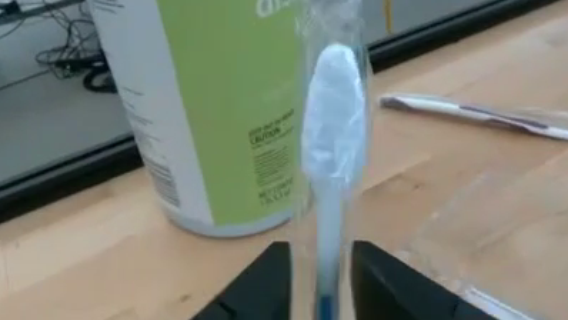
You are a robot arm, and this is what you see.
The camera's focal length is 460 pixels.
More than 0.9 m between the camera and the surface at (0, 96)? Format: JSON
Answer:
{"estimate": true}
